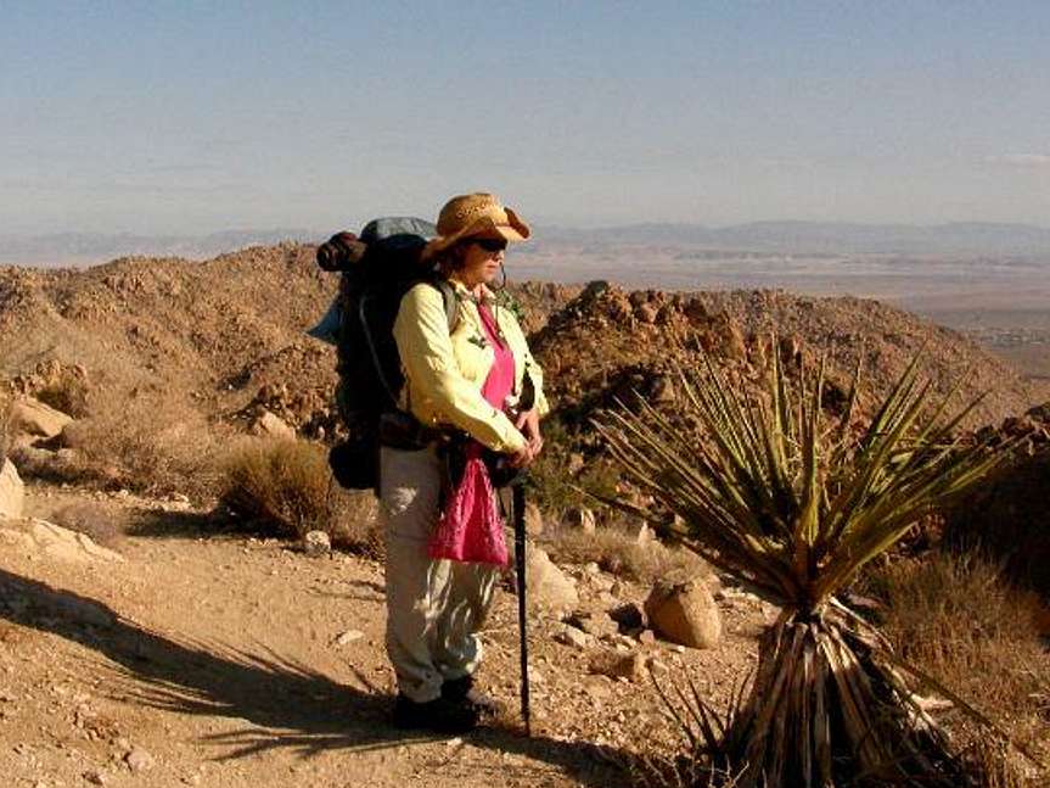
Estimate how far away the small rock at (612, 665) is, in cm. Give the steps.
Endpoints: (588, 664), (644, 667)
True size ≈ 26.3 cm
Apparent size = √((644 − 588)² + (667 − 664)²) = 56 px
Focal length ≈ 1310 px
Depth = focal length × true size / apparent size = 1310 × 26.3 / 56 = 615.2 cm
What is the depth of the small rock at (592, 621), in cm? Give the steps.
Endpoints: (573, 611), (617, 632)
True size ≈ 25.9 cm
Apparent size = √((617 − 573)² + (632 − 611)²) = 49 px
Depth = focal length × true size / apparent size = 1310 × 25.9 / 49 = 692.4 cm
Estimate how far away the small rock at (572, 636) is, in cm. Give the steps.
Endpoints: (557, 630), (589, 644)
True size ≈ 17.5 cm
Apparent size = √((589 − 557)² + (644 − 630)²) = 35 px
Depth = focal length × true size / apparent size = 1310 × 17.5 / 35 = 655.0 cm
